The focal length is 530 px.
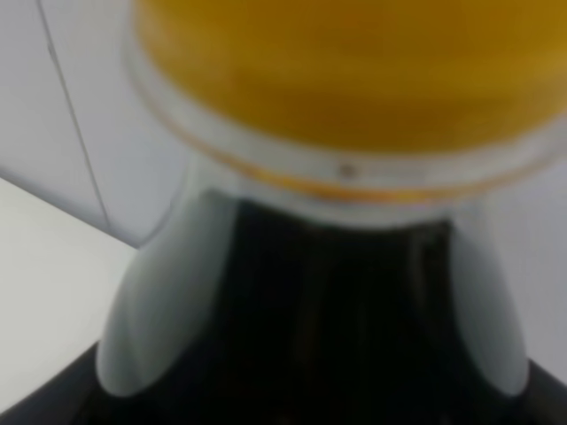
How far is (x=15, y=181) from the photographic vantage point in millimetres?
381

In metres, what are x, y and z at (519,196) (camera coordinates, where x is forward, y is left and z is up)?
(0.188, -0.083, 0.007)

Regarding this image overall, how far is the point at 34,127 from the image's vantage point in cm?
32.9

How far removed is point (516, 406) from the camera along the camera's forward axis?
0.104m

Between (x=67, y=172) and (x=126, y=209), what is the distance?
1.92 inches

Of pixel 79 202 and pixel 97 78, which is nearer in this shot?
pixel 97 78

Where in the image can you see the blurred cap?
[354, 62]

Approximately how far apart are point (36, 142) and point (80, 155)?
0.128 ft

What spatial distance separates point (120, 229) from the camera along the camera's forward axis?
0.342 metres

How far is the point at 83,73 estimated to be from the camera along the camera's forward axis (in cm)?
27.4

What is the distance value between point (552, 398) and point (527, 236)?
0.352 ft

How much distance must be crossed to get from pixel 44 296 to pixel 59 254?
0.113 feet

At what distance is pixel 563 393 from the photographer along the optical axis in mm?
91

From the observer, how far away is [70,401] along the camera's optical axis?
0.094 meters

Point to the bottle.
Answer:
[354,310]

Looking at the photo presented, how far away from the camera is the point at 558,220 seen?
0.177 meters

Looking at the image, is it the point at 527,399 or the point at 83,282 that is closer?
the point at 527,399

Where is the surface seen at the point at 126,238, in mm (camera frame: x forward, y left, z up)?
(345, 100, -15)

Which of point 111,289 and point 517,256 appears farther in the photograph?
point 111,289
